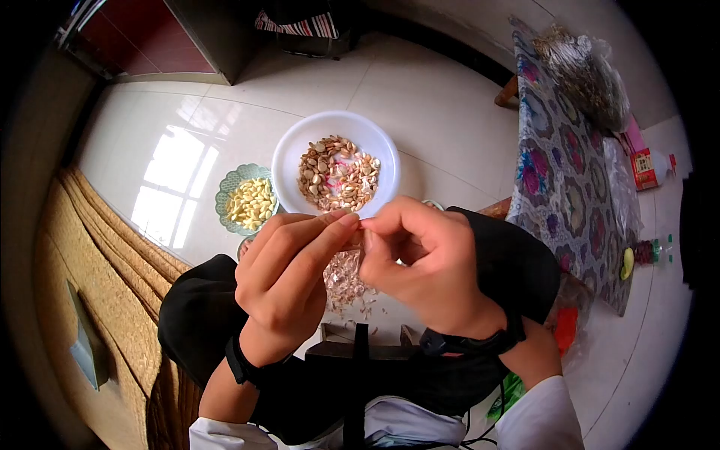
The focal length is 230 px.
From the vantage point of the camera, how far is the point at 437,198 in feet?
2.166

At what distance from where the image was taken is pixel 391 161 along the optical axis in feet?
1.979

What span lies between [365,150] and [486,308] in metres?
0.600

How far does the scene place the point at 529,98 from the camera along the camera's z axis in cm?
29.8

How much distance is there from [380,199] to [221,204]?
468mm

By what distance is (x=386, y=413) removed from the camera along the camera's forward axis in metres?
0.262

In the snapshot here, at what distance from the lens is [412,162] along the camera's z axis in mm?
684

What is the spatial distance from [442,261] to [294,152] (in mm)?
603

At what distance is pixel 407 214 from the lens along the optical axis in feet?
0.411

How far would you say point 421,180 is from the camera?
67.4 centimetres

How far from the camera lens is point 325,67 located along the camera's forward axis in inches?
27.04

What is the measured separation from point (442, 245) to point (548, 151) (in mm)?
413

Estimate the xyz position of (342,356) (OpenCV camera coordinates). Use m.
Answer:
(-0.009, 0.250, 0.409)

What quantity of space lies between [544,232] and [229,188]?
0.793 metres

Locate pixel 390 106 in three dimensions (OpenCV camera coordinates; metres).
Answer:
(0.149, -0.428, 0.697)

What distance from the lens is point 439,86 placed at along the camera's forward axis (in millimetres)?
693

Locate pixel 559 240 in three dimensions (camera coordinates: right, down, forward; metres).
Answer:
(0.387, 0.016, 0.286)
